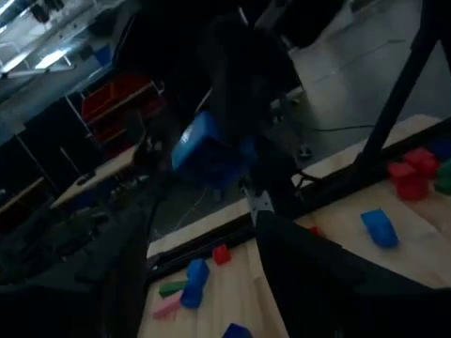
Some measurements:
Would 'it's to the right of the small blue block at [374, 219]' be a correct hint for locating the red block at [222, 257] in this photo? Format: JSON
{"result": "no"}
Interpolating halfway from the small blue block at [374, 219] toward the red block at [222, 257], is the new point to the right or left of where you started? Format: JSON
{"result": "left"}
